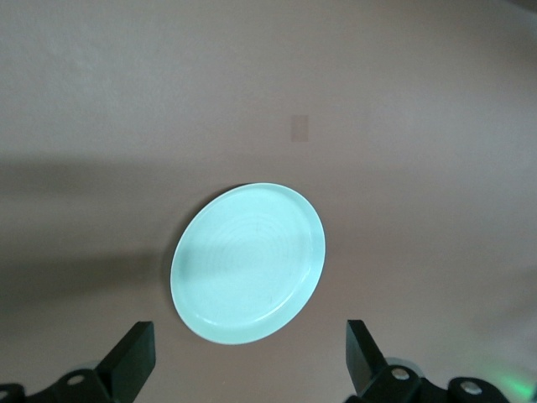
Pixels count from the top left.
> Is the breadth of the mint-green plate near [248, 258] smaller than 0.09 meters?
no
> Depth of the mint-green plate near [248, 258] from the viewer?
14 inches, roughly.
